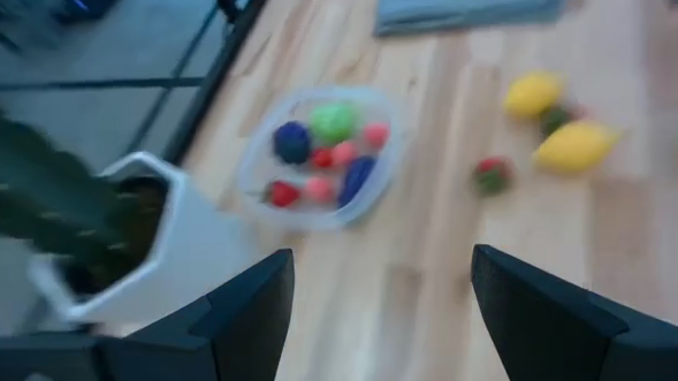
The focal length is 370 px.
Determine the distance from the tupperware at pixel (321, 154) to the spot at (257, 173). 7.9 centimeters
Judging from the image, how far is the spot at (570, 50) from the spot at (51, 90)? 319.1 centimeters
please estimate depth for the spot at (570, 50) 41.4 centimeters
